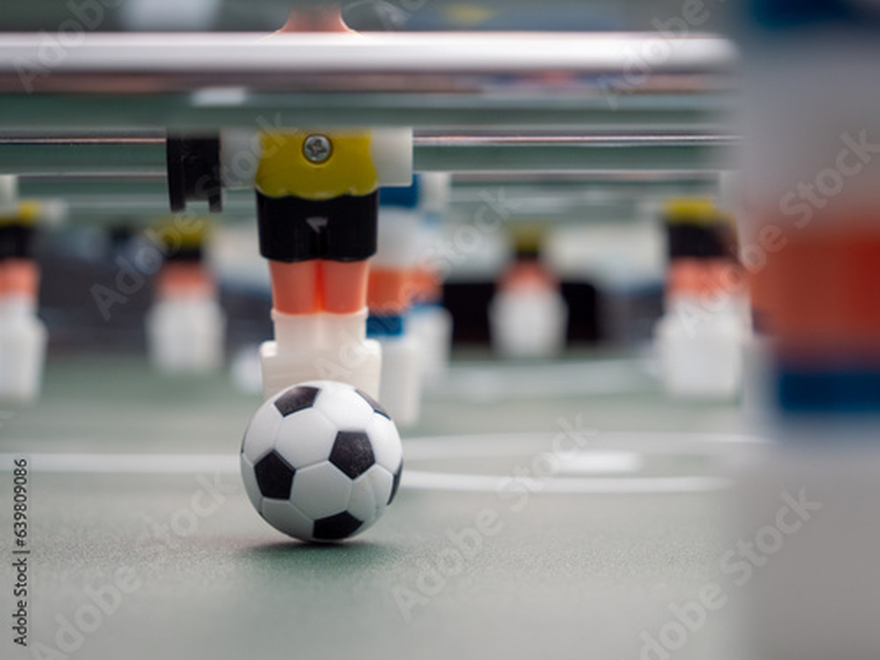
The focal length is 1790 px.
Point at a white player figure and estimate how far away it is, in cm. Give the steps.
Location: (402, 293)
Edges: (396, 421), (418, 175)
Size in the image = √((418 − 396)² + (421 − 175)²) = 247 px
True size ≈ 6.6 cm
Depth = focal length × true size / size in the image = 1790 × 6.6 / 247 = 47.8 cm
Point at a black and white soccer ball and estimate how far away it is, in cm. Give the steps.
Location: (321, 462)
Edges: (242, 476), (402, 447)
Size in the image = √((402 − 242)² + (476 − 447)²) = 163 px
True size ≈ 3.1 cm
Depth = focal length × true size / size in the image = 1790 × 3.1 / 163 = 34.0 cm
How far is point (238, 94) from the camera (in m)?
0.288
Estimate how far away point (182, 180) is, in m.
0.348
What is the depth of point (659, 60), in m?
0.286
